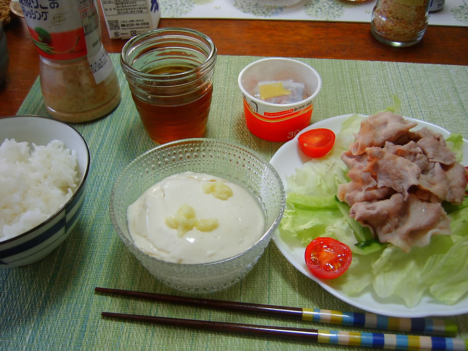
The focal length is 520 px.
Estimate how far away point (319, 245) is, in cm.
34.0
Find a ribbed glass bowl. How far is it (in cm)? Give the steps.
Position in the image: (203, 163)
Edges: (111, 197), (282, 211)
Apparent span = √((282 - 111)² + (211 - 197)²) = 172 px
True span ≈ 12.2 cm
Distance from the camera = focal length · true span / apparent span = 520 · 12.2 / 172 = 36.9 cm
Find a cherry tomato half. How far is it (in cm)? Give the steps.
Position in the image: (327, 257)
Edges: (304, 254), (350, 261)
Apparent span = √((350 - 304)² + (261 - 254)²) = 47 px
True span ≈ 3.0 cm
Distance from the camera = focal length · true span / apparent span = 520 · 3.0 / 47 = 33.2 cm
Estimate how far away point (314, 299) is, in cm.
33.5
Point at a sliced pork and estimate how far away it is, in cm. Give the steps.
Position in the image: (402, 220)
Edges: (349, 213), (449, 225)
Apparent span = √((449 - 349)² + (225 - 213)²) = 101 px
True span ≈ 6.4 cm
Distance from the camera = focal length · true span / apparent span = 520 · 6.4 / 101 = 33.0 cm
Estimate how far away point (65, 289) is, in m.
0.341
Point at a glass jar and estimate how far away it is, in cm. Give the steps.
Position in the image: (171, 80)
Edges: (165, 27), (177, 139)
Apparent span = √((177 - 165)² + (139 - 27)²) = 113 px
True span ≈ 8.9 cm
Distance from the camera = focal length · true span / apparent span = 520 · 8.9 / 113 = 41.0 cm
